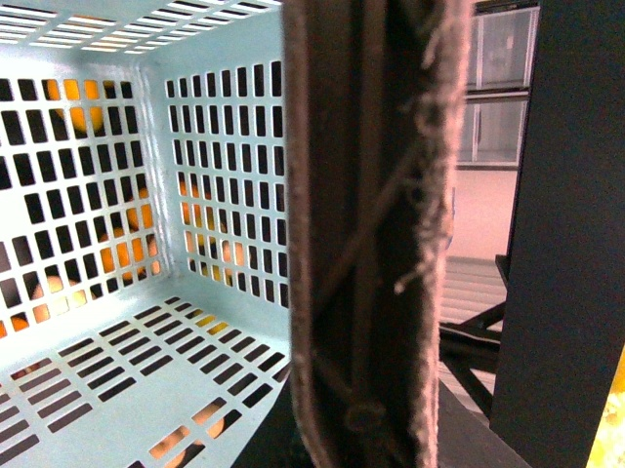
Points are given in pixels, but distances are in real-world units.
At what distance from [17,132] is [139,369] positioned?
0.591 ft

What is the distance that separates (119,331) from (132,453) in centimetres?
11.9

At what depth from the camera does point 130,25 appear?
21.8cm

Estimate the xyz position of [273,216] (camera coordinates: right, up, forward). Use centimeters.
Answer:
(-2.8, 1.7, 29.0)

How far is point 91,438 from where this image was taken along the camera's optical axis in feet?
0.75

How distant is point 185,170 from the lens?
322 millimetres

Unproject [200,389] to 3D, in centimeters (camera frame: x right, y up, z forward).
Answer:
(-7.6, -10.3, 26.5)

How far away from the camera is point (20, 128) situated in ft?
0.83

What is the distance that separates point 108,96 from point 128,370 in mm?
207

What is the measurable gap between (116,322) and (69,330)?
0.115 feet

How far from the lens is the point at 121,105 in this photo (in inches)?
11.21

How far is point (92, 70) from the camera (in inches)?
10.92

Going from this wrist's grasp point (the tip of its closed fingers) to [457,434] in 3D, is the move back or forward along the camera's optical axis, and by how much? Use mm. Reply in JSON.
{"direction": "back", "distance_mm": 39}

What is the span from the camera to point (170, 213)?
34.3 cm

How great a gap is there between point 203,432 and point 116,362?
0.10m

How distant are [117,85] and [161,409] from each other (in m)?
0.24

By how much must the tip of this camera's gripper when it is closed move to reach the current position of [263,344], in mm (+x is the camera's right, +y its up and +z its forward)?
(-48, -63, 209)

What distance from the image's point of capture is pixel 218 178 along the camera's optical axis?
30.7cm

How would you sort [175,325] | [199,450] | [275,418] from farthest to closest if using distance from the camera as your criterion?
1. [175,325]
2. [199,450]
3. [275,418]

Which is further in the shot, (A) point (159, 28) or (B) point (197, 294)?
(B) point (197, 294)

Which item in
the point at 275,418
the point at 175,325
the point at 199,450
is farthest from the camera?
the point at 175,325

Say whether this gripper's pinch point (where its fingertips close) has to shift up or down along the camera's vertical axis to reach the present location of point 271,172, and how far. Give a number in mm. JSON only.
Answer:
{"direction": "up", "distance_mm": 70}

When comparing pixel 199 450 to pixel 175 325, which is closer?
pixel 199 450

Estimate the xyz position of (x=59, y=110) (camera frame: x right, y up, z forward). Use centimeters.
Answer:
(-17.6, 8.9, 26.8)

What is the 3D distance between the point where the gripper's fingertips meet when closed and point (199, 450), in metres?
0.18

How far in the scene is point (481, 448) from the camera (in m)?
0.06

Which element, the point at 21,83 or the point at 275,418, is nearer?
the point at 275,418
